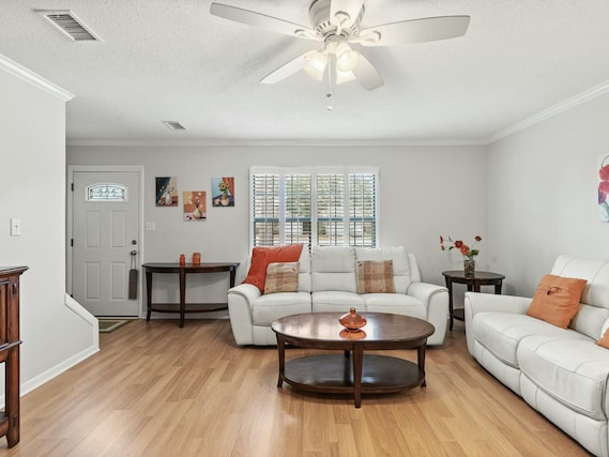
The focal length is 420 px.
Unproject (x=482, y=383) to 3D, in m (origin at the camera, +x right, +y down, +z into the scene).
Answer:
(1.39, 1.21, 3.31)

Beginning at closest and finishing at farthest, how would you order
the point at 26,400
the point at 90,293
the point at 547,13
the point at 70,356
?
1. the point at 547,13
2. the point at 26,400
3. the point at 70,356
4. the point at 90,293

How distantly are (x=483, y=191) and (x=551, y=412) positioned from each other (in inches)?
147

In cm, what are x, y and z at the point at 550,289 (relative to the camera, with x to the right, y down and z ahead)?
(198, 49, 341)

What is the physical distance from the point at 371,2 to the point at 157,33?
50.5 inches

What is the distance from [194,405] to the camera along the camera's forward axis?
2905 millimetres

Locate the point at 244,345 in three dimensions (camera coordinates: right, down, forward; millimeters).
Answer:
(-616, 1201, 4340)

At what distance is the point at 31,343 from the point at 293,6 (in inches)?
120

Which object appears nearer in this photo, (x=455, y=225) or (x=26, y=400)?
(x=26, y=400)

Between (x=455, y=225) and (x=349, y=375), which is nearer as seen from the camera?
(x=349, y=375)

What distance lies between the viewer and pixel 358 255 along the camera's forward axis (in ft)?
16.8

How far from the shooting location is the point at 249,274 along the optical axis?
199 inches

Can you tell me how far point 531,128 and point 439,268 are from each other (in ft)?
6.73

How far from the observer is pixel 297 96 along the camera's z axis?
3793 mm

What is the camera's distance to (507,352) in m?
3.02

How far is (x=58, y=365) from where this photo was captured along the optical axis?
139 inches

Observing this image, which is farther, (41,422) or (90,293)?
(90,293)

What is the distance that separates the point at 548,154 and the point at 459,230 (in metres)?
1.67

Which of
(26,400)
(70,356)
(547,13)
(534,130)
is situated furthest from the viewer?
(534,130)

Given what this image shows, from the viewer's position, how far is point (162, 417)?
2707mm

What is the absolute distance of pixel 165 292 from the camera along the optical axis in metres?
5.66

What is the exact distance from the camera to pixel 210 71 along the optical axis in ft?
10.3

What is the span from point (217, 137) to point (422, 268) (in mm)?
3219
